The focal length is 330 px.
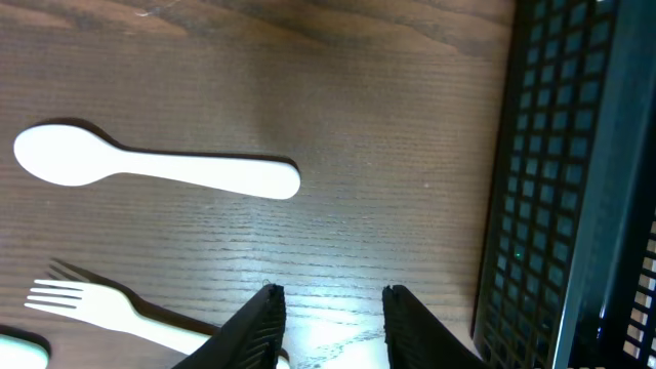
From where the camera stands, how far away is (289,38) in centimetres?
19.3

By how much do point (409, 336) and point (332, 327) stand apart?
0.171 meters

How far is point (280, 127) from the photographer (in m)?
0.201

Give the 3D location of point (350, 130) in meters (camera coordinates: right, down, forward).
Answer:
(0.012, -0.033, 0.206)

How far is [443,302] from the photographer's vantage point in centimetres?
23.3

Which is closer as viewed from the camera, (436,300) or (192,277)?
(192,277)

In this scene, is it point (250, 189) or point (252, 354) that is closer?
point (252, 354)

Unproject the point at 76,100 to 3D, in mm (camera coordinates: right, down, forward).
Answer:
(-144, -47, 186)

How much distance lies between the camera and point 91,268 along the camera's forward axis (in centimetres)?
20.2

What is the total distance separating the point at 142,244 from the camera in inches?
8.00

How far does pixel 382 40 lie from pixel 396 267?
14.5 centimetres

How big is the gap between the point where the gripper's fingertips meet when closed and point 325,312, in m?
0.139

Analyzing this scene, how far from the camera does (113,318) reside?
207mm

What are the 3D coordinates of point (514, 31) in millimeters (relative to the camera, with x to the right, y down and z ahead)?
(115, -96, 207)

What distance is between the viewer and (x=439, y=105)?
0.210m

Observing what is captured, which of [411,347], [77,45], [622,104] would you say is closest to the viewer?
[411,347]

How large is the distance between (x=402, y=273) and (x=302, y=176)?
94 millimetres

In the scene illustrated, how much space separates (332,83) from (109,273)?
18.0 centimetres

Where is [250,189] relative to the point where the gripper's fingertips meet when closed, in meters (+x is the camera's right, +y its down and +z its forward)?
(-0.048, -0.031, 0.109)

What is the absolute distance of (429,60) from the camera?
20.5 centimetres

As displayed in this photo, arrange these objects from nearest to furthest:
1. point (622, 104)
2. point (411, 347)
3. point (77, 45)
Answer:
point (411, 347) < point (77, 45) < point (622, 104)

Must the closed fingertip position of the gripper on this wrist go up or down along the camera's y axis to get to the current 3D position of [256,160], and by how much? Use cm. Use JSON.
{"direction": "up", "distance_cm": 4.8}

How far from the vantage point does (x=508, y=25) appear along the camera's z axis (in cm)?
20.6

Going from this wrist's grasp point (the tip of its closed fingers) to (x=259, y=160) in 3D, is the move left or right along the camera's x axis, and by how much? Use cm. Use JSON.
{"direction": "left", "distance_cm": 4.2}

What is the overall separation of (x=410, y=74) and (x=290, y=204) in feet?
0.360

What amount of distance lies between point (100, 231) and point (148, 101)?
83 millimetres
